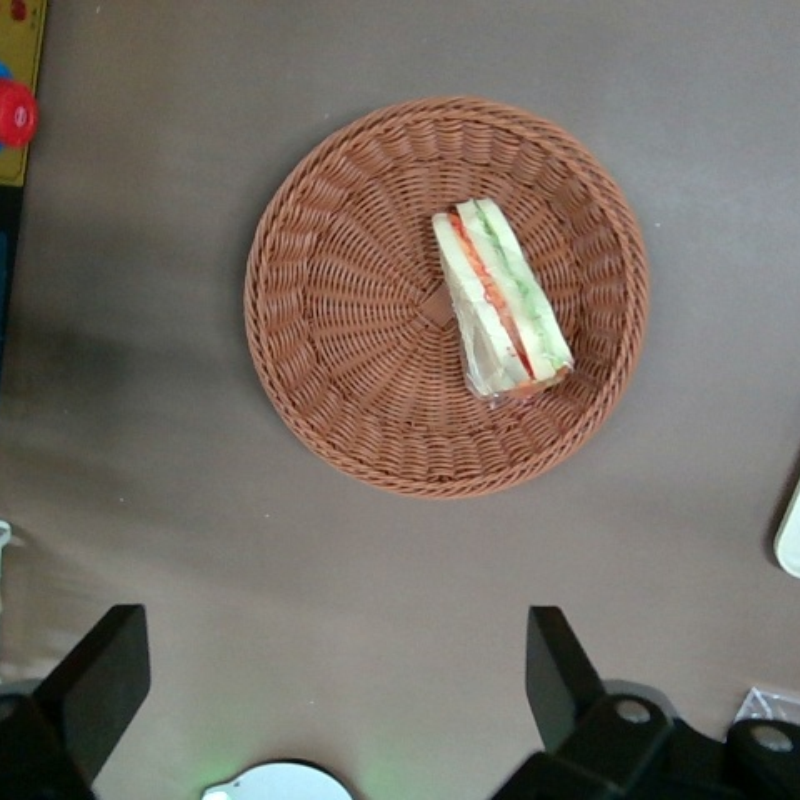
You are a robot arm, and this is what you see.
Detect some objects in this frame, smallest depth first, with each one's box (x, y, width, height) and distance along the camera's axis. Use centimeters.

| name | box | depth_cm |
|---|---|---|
| wrapped sandwich | [432, 198, 141, 202] | 41.6 |
| round brown wicker basket | [245, 97, 402, 401] | 52.1 |

